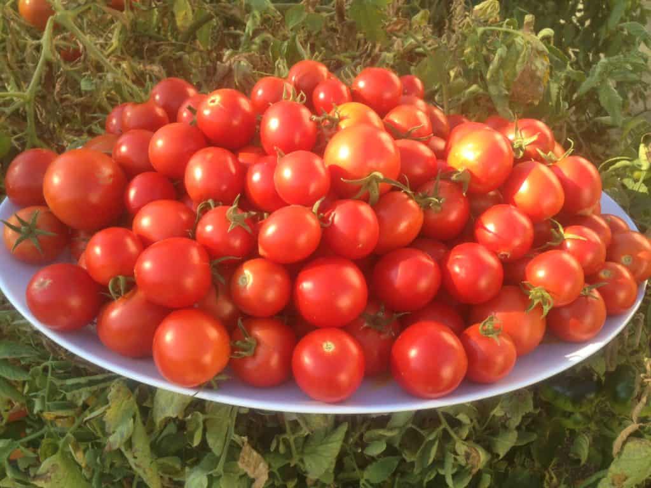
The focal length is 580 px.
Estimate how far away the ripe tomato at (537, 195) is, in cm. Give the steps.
Endpoints: (511, 173), (561, 209)
Actual size ≈ 3.8 cm
Size in the image = √((561 − 511)² + (209 − 173)²) = 62 px
Distance = focal length × actual size / size in the image = 580 × 3.8 / 62 = 35.5 cm
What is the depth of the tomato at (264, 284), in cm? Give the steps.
Endpoints: (230, 287), (291, 287)
Actual size ≈ 3.2 cm
Size in the image = 291 − 230 = 61 px
Distance = focal length × actual size / size in the image = 580 × 3.2 / 61 = 30.4 cm
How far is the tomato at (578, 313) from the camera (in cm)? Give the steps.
Endpoints: (550, 334), (603, 300)
Actual size ≈ 3.6 cm
Size in the image = √((603 − 550)² + (334 − 300)²) = 63 px
Distance = focal length × actual size / size in the image = 580 × 3.6 / 63 = 33.1 cm
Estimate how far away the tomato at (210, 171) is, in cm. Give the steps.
Endpoints: (184, 175), (244, 175)
Actual size ≈ 3.5 cm
Size in the image = 244 − 184 = 60 px
Distance = focal length × actual size / size in the image = 580 × 3.5 / 60 = 33.8 cm
